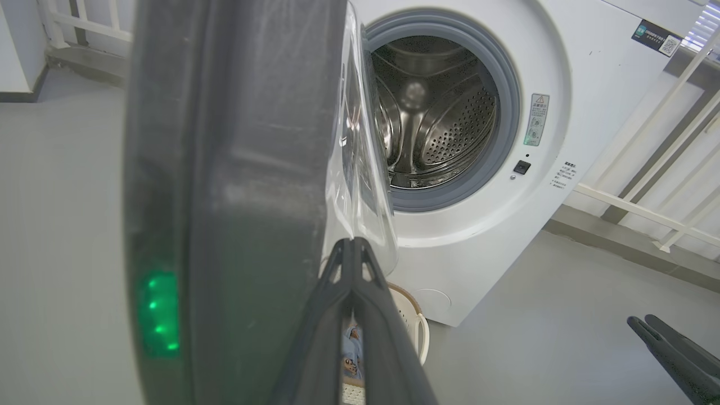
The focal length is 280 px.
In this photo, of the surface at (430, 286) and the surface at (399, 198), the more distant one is the surface at (430, 286).
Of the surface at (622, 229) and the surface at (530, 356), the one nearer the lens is the surface at (530, 356).
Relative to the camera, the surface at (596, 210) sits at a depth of 1358mm.
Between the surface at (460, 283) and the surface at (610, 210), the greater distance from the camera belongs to the surface at (610, 210).
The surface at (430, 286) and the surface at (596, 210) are 1281mm apart.
